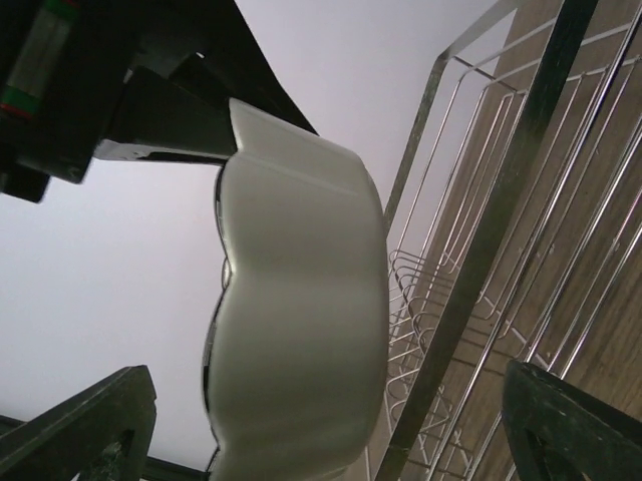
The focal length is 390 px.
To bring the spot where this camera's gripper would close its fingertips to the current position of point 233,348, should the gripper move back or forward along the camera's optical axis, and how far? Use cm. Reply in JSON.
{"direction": "back", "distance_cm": 1.7}

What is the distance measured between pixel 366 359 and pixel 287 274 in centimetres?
2.9

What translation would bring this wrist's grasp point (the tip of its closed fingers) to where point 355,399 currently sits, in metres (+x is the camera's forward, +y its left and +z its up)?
(0.002, -0.007, -0.004)

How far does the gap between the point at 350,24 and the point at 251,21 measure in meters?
0.148

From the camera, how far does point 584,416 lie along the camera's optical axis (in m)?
0.065

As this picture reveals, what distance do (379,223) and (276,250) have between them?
34mm

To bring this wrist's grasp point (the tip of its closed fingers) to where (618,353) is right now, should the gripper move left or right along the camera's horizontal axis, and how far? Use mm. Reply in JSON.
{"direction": "right", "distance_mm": 169}

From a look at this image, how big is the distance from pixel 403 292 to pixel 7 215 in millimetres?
681

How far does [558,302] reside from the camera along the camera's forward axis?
289mm

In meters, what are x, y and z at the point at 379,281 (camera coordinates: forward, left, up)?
(0.101, -0.014, -0.010)

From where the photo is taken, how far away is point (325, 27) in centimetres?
58.1

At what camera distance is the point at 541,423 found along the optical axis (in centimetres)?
7.7

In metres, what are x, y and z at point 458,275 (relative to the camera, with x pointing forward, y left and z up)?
(0.191, -0.065, -0.015)

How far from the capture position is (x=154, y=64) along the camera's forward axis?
127mm

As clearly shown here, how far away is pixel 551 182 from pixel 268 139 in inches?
12.85

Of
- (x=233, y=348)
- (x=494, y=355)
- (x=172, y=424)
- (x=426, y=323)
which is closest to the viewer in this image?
(x=233, y=348)

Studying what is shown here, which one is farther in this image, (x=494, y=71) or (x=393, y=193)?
(x=494, y=71)

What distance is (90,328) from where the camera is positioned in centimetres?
70.8

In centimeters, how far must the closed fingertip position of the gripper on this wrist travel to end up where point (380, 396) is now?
1.7

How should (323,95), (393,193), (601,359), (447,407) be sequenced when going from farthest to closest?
(323,95) → (393,193) → (447,407) → (601,359)

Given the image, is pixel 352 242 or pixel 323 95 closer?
pixel 352 242

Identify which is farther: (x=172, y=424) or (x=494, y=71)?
(x=172, y=424)

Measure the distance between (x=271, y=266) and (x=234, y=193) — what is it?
1.7cm

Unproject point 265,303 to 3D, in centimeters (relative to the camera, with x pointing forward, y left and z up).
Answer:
(8.3, 1.3, -1.2)

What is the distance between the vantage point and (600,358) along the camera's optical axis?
235 millimetres

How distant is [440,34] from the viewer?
1.905ft

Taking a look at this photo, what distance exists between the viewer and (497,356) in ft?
1.148
